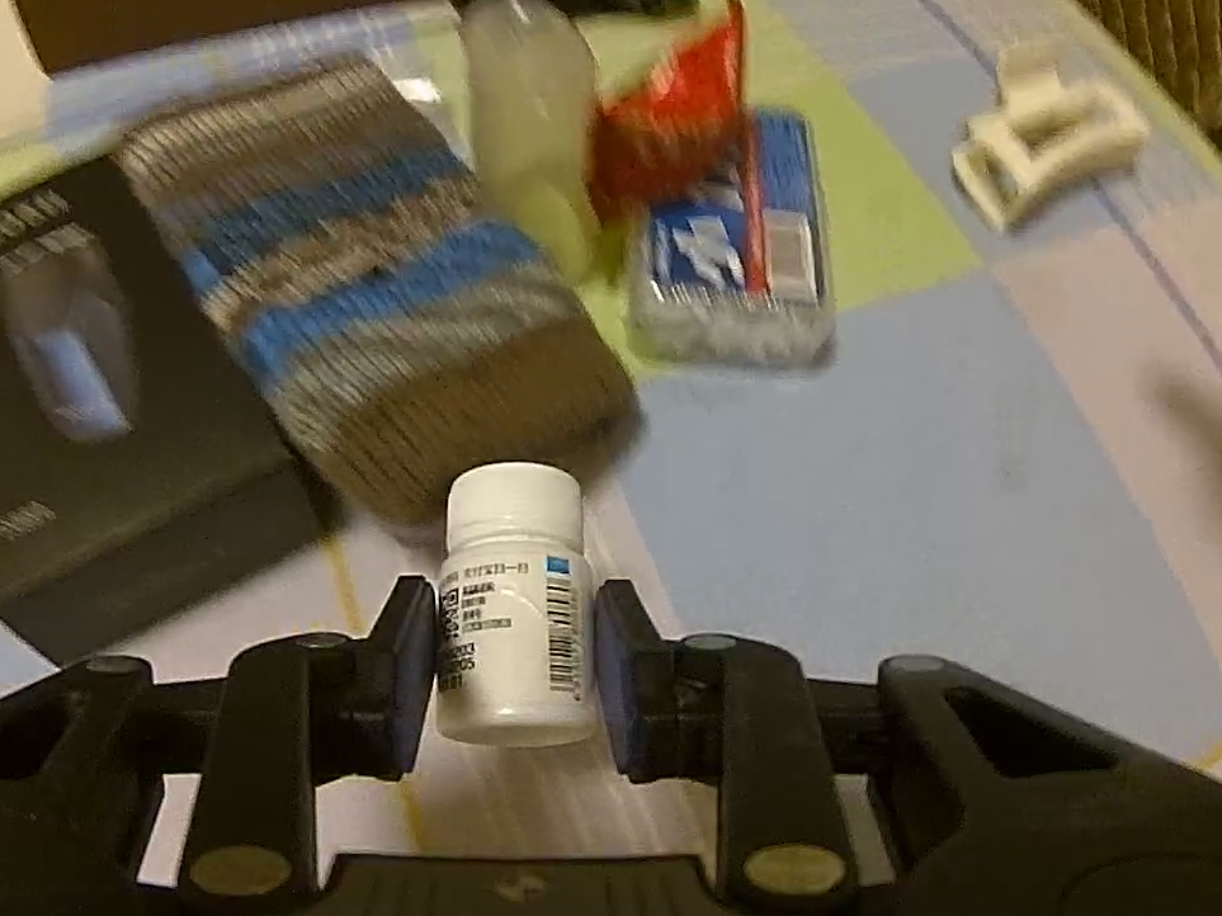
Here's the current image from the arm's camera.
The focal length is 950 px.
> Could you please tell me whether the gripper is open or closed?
The gripper is closed around an object.
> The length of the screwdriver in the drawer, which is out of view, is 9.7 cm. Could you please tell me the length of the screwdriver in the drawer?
The screwdriver in the drawer is 9.7 cm long.
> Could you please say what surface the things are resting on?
A table with a pastel checked cloth
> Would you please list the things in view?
White pill bottle, striped knitted item, black box, translucent bottle, red item, blue packet, cream clip, black gripper
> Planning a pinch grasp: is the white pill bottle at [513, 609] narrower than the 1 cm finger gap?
no
